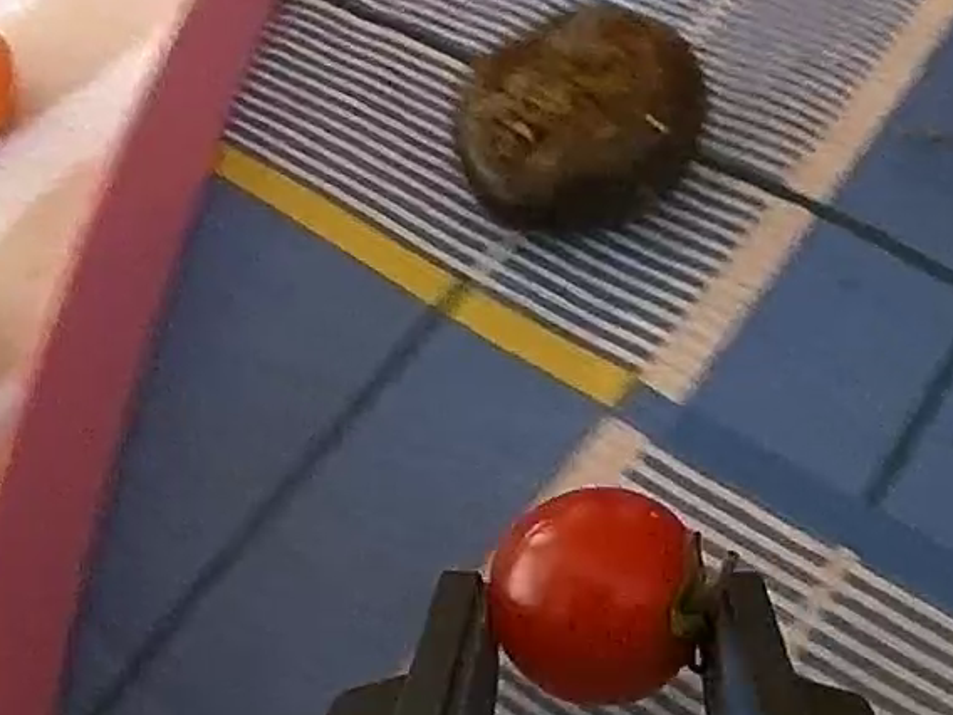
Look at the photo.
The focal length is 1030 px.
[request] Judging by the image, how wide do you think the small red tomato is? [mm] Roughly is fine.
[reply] 23 mm
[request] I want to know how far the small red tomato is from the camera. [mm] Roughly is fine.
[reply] 110 mm
